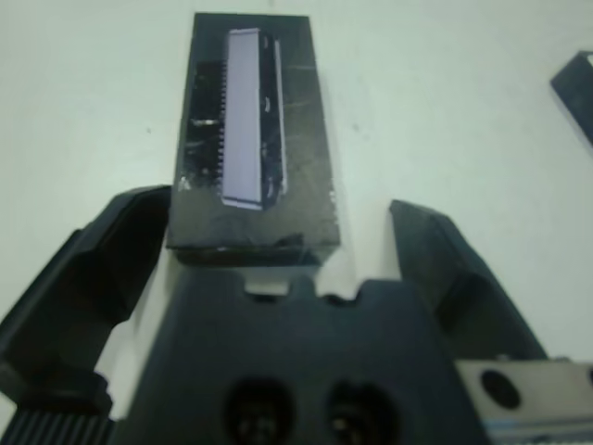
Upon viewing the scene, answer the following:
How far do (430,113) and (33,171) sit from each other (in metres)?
0.186

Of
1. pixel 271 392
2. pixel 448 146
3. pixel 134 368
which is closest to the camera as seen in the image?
pixel 271 392

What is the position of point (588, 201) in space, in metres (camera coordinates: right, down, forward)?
(0.148, -0.011, 0.126)

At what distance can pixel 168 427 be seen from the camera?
3.5cm

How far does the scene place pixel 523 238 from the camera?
11.6cm

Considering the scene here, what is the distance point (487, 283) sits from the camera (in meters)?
0.067

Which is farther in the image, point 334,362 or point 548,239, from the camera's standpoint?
point 548,239

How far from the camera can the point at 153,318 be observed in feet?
0.315

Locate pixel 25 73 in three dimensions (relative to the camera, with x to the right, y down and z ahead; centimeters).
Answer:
(-13.2, -7.7, 13.5)

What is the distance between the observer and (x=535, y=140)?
13.6 centimetres

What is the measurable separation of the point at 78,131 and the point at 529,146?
218 mm

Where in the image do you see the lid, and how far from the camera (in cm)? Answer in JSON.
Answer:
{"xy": [250, 139], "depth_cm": 10.2}

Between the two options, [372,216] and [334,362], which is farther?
[372,216]

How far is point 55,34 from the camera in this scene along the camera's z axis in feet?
0.477

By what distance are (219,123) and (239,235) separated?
4.7cm

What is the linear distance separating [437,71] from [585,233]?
0.107 m

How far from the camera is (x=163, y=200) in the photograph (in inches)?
3.87

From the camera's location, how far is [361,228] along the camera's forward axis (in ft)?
0.372
